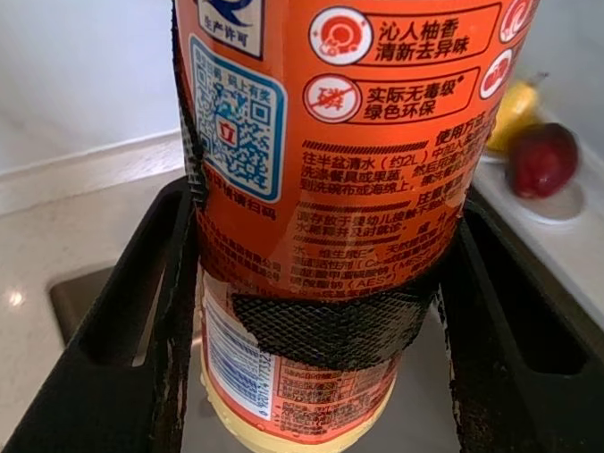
Tell me the distance from the viewpoint to point column 228, row 140. (Unit: cm) Roughly is fine. Answer: 9
Tell me which of point column 580, row 167 and the bottle at pixel column 348, row 116 is more distant from the lens. Answer: point column 580, row 167
the depth at point column 550, row 20? (Unit: cm) Roughly is fine. Answer: 71
